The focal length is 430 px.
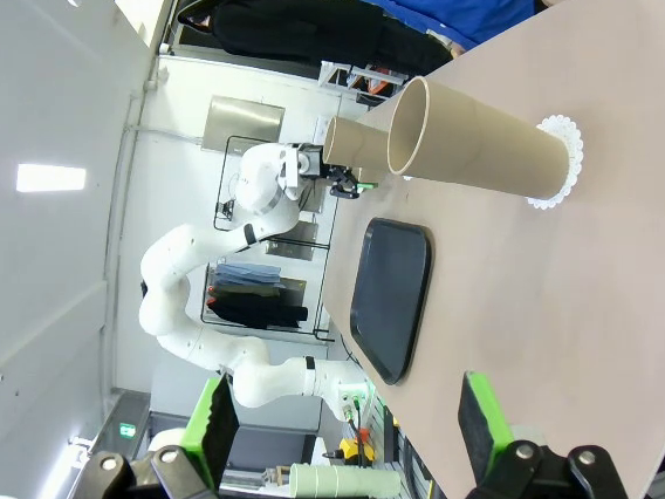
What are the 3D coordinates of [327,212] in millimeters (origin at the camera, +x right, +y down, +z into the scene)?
(-63, -438, 5029)

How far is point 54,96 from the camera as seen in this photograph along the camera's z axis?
97.11 inches

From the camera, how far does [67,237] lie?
3.155 meters

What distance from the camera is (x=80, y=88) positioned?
2863mm

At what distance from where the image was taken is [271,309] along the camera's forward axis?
15.296 ft

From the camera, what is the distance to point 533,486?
0.086 m

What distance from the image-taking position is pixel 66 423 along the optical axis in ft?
10.548

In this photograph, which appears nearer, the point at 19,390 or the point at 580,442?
the point at 580,442

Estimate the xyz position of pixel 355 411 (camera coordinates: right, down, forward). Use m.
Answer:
(0.063, 0.458, 1.142)

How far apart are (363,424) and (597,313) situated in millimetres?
955

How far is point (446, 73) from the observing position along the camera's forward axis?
66.2 cm

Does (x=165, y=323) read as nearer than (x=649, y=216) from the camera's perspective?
No

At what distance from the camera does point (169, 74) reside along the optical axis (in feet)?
15.403

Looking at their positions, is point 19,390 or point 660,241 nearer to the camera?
point 660,241

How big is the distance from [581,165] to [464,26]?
532 millimetres

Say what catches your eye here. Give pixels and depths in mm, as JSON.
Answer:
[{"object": "cup", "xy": [477, 138], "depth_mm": 321}]

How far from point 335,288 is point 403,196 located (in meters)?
0.484

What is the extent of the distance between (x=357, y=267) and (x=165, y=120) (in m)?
4.565
